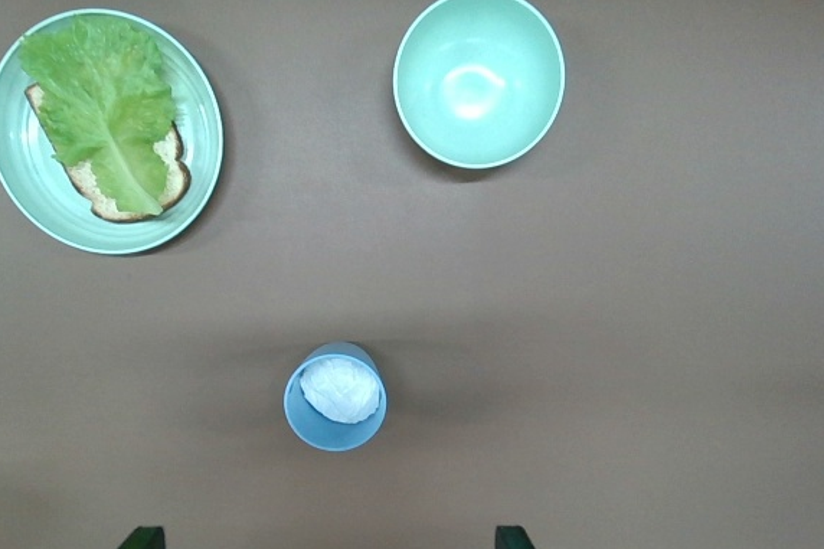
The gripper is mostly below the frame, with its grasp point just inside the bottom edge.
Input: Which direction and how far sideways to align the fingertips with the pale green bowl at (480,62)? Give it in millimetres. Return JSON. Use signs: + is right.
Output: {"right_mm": 105}
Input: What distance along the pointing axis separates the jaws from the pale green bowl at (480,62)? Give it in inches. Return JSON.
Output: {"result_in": 13.0}
